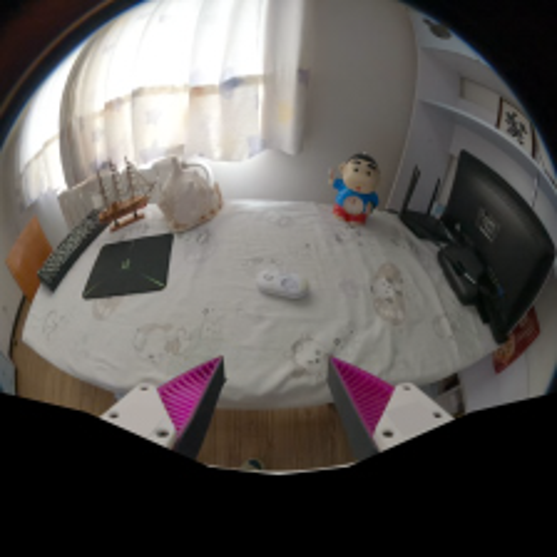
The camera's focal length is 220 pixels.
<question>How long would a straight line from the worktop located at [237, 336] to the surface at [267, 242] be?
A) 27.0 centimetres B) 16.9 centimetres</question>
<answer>A</answer>
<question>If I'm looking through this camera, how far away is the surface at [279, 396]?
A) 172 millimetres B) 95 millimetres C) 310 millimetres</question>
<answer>C</answer>
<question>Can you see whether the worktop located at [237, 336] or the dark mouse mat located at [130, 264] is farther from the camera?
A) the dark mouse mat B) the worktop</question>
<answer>A</answer>
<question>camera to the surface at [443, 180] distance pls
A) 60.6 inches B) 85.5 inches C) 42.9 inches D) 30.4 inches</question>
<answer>D</answer>
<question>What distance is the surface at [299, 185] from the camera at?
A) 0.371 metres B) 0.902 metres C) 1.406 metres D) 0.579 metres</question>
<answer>B</answer>
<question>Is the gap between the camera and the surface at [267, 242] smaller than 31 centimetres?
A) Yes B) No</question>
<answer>B</answer>
